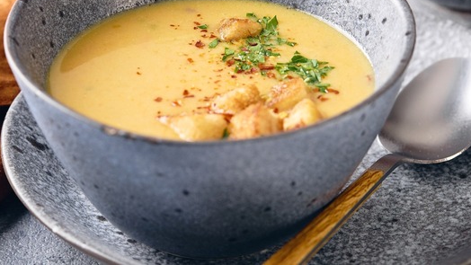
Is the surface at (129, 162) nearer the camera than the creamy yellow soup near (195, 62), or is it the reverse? The surface at (129, 162).
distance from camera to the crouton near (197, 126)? 43.1 centimetres.
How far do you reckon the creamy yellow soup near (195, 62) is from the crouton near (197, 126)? 6.4 centimetres.
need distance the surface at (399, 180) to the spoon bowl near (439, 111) 4.6 centimetres.
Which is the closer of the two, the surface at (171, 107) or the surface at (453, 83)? The surface at (171, 107).
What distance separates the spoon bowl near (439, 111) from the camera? 52.3 centimetres.
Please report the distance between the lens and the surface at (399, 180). 49.3 centimetres.
